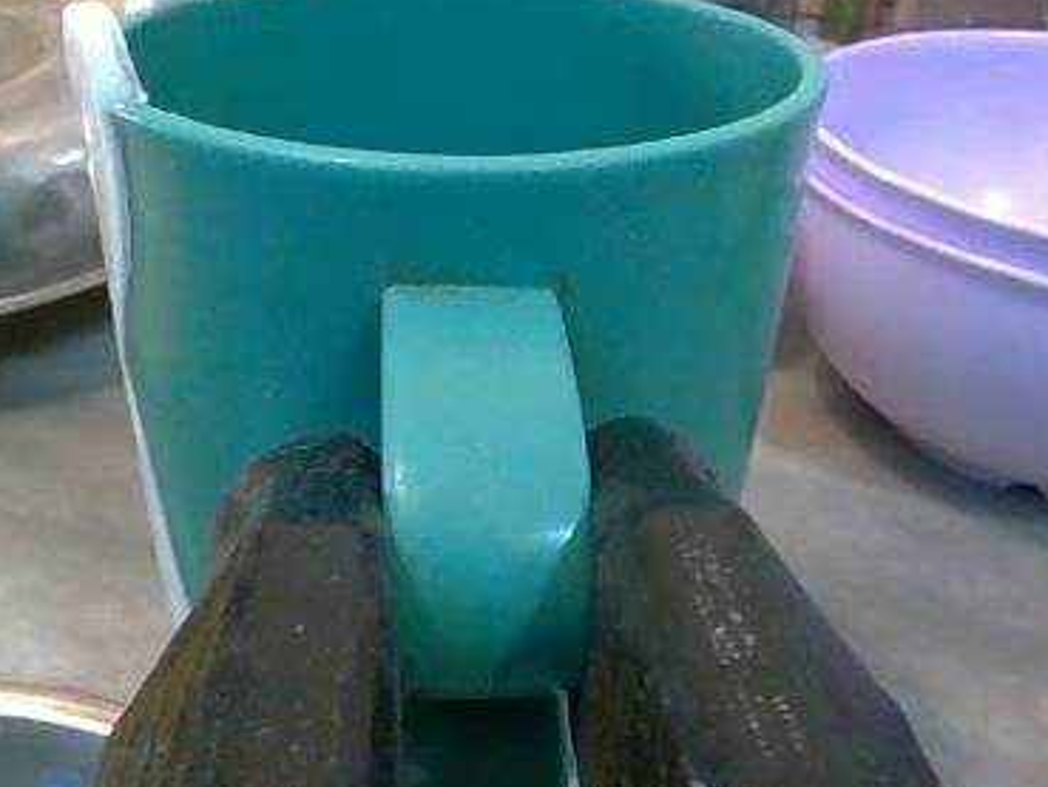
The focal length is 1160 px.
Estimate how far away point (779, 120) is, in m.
0.11
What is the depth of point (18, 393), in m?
0.28
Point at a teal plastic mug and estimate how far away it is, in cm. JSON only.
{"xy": [458, 223], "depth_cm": 9.3}
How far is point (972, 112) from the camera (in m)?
0.28
